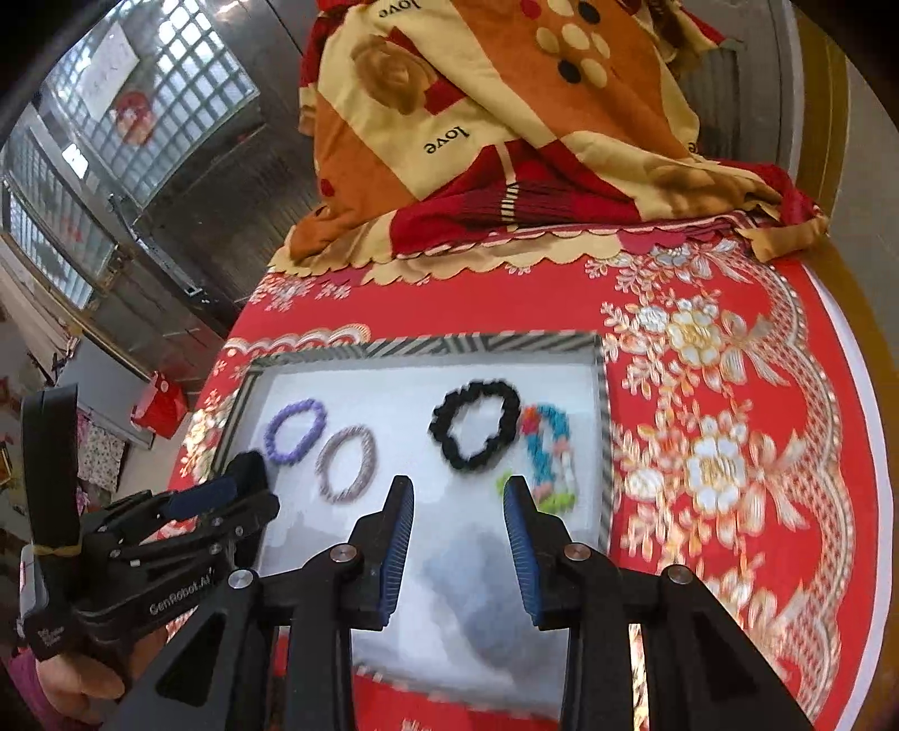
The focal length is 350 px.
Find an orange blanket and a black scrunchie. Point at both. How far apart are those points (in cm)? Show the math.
Orange blanket: at (460, 122), depth ≈ 32.7 cm
Black scrunchie: at (494, 445), depth ≈ 22.2 cm
Offset across the image ≈ 36.9 cm
Depth offset = 32.7 - 22.2 = 10.5 cm
Total distance = sqrt(offset across the image^2 + depth offset^2) = sqrt(36.9^2 + 10.5^2) = 38.4 cm
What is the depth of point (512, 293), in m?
0.298
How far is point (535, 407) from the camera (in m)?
0.224
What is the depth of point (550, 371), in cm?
24.2
